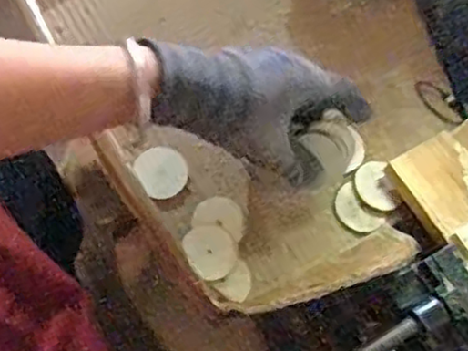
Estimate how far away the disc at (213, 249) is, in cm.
51.4
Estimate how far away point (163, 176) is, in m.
0.53
